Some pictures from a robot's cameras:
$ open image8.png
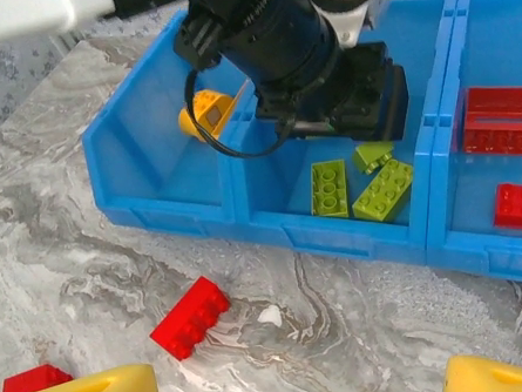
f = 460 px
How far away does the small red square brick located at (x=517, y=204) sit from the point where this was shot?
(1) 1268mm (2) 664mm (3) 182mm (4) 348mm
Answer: (4)
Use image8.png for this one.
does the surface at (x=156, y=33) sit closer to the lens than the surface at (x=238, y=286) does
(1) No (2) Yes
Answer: (1)
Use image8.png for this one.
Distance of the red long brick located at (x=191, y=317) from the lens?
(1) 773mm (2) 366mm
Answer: (2)
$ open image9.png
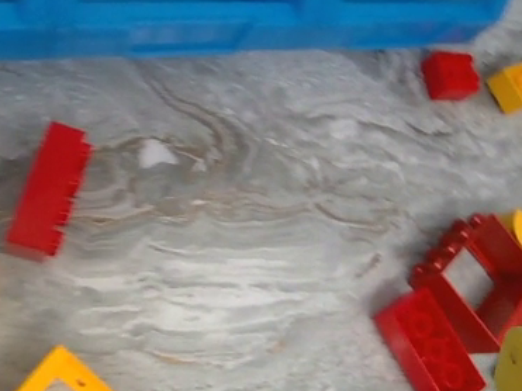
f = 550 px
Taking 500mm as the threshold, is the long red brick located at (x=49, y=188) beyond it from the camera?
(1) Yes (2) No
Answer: (2)
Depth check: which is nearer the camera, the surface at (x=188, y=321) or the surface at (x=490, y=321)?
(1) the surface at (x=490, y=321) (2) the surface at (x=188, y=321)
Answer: (2)
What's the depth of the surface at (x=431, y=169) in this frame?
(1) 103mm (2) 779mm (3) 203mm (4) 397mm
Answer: (4)
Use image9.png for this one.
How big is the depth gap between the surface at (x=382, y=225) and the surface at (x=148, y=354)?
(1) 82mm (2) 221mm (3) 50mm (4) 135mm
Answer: (1)
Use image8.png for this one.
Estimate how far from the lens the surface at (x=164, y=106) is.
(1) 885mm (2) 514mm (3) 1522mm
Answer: (2)
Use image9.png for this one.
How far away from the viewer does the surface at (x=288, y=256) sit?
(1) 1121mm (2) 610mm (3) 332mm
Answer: (3)
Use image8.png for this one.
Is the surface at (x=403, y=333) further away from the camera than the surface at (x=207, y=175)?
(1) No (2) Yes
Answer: (1)
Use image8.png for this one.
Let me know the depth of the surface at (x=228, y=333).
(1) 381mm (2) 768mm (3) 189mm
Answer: (1)
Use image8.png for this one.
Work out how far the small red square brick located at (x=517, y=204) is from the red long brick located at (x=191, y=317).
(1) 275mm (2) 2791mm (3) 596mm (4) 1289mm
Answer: (1)
